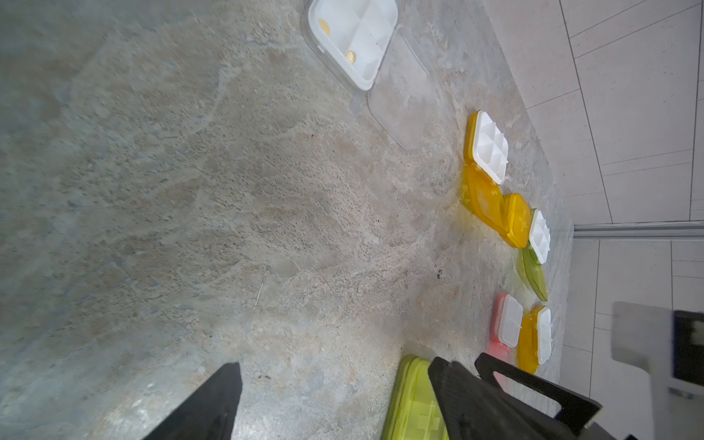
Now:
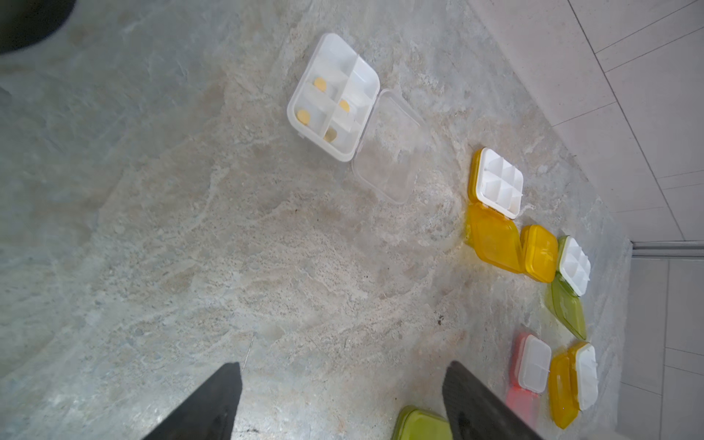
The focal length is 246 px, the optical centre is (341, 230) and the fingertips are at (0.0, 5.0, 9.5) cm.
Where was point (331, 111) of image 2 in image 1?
[353, 29]
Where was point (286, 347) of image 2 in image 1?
[301, 286]
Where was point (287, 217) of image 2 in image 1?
[303, 142]
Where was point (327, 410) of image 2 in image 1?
[340, 357]
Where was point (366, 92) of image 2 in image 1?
[388, 19]
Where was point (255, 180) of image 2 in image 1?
[269, 90]
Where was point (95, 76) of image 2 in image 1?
out of view
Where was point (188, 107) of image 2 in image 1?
out of view
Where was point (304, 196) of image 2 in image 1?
[320, 121]
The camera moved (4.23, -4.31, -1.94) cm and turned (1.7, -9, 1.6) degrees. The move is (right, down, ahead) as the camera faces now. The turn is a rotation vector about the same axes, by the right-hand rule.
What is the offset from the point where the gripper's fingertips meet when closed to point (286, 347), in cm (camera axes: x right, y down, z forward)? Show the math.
In image 1: (301, 286)
Lens distortion: small
With the camera's turn undone = (301, 286) rotated by (-1.7, 9, -1.6) degrees = (342, 294)
Shift in x = 342 - 286 = 56 px
Pixels from centre = 342 - 341 = 1 px
Depth = (focal length × move right - pixels from centre × move ahead) / shift = (246 × 4.23 - 1 × (-1.94)) / 56 = (1040.58 - (-1.94)) / 56 = 1042.52 / 56 = 18.6 cm
Right of the camera ≈ -4.1 cm
Down from the camera ≈ 8.2 cm
From the fingertips = (right, down, depth) - fingertips = (-4.1, 8.2, 18.6) - (0.0, 5.0, 9.5) = (-4.1, 3.2, 9.1) cm
Between the fingers? no
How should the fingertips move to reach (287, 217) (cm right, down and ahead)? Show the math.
In image 1: (303, 142)
Lens distortion: small
With the camera's turn undone = (303, 142) rotated by (-1.7, 9, -1.6) degrees = (340, 152)
Shift in y = 152 - 217 = -65 px
Pixels from centre = 152 - 230 = -78 px
Depth = (focal length × move down - pixels from centre × move ahead) / shift = (246 × (-4.31) - (-78) × (-1.94)) / (-65) = (-1060.26 - 151.32) / (-65) = -1211.58 / (-65) = 18.6 cm
Right of the camera = (x - centre x) × depth / focal length = (287 - 341) × 18.6 / 246 = -4.1 cm
Down from the camera = (y - centre y) × depth / focal length = (217 - 230) × 18.6 / 246 = -1.0 cm
From the fingertips = (right, down, depth) - fingertips = (-4.1, -1.0, 18.6) - (0.0, 5.0, 9.5) = (-4.1, -6.0, 9.1) cm
Between the fingers? no
